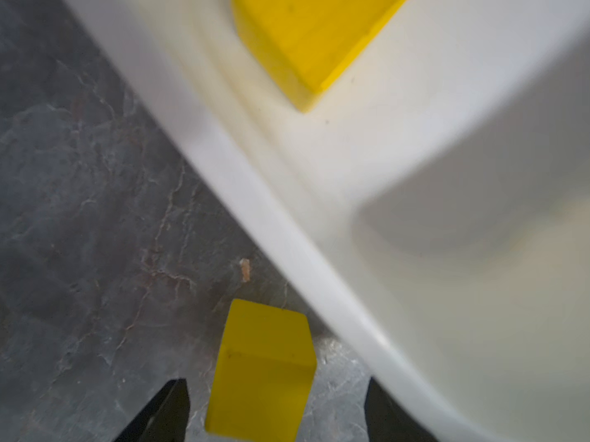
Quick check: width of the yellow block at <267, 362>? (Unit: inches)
1.1 in
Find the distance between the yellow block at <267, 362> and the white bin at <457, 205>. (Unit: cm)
8.1 cm
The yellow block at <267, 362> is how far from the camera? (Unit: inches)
3.2 in
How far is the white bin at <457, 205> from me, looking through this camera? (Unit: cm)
9.6 cm
